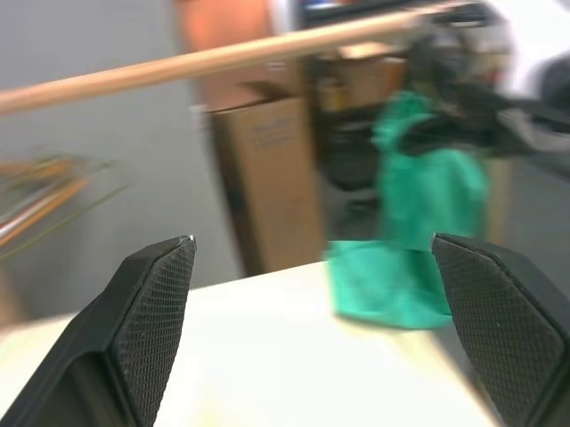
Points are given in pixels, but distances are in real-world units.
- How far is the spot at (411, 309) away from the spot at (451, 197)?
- 13.2 cm
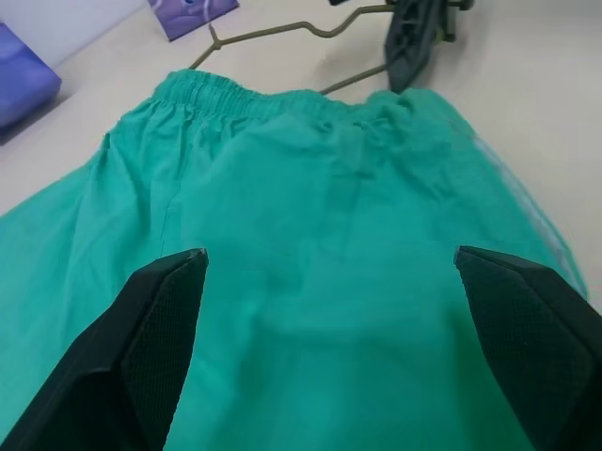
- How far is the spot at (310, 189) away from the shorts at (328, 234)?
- 2.6 cm
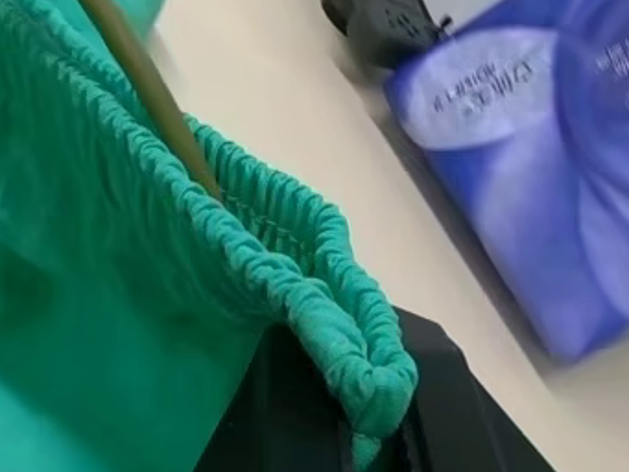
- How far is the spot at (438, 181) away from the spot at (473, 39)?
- 11.0 cm
